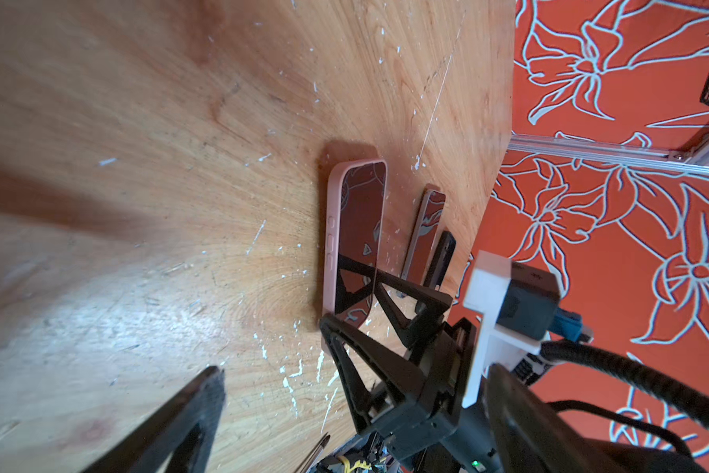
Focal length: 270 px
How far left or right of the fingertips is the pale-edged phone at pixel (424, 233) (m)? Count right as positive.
0.11
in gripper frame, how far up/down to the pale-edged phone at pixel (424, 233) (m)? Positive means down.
0.08
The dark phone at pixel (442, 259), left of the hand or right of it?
right
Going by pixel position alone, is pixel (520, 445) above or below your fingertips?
below
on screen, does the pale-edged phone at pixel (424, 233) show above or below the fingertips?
above
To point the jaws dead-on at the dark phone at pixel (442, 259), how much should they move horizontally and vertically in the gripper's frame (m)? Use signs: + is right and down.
0.18, 0.19
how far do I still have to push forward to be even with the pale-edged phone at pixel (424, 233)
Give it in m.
0.27
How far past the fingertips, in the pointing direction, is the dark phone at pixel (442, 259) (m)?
0.36
